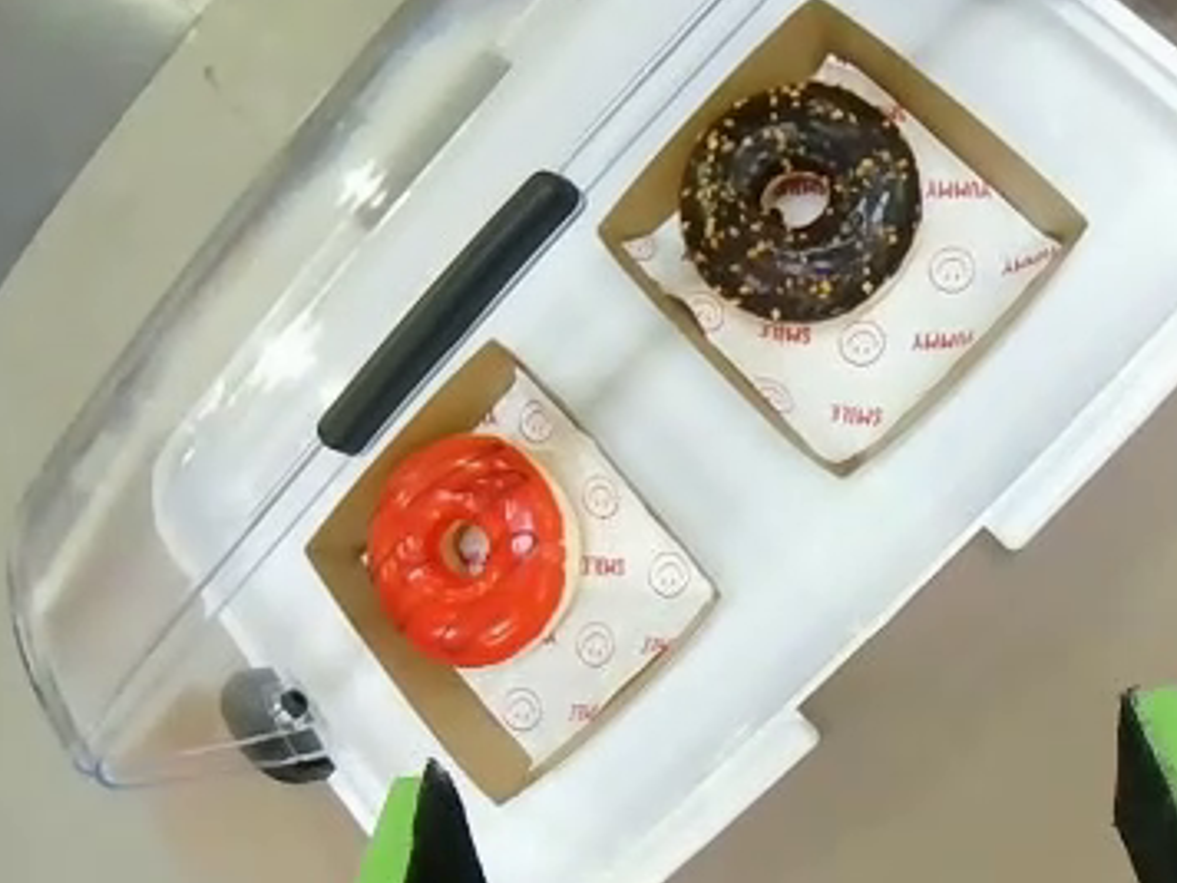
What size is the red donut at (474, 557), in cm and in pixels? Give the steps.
Physical size: about 8.9 cm
Opposite edges: (421, 451), (520, 649)
Size in the image = sqrt((520 - 421)^2 + (649 - 451)^2) = 221 px
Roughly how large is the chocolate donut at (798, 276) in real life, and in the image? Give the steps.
Physical size: about 9.2 cm
Opposite edges: (801, 84), (801, 322)
Size in the image = 322 - 84 = 238 px
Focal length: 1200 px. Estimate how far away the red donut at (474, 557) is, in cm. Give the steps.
Distance from the camera = focal length * physical size / size in the image = 1200 * 8.9 / 221 = 48.3 cm
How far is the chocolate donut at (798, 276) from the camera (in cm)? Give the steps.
Distance from the camera = focal length * physical size / size in the image = 1200 * 9.2 / 238 = 46.4 cm
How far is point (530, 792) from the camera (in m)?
0.476
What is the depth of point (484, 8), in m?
0.490
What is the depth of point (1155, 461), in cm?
42.4
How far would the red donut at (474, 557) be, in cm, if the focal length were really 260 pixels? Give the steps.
Distance from the camera = focal length * physical size / size in the image = 260 * 8.9 / 221 = 10.5 cm
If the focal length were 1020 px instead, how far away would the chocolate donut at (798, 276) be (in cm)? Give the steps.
Distance from the camera = focal length * physical size / size in the image = 1020 * 9.2 / 238 = 39.4 cm
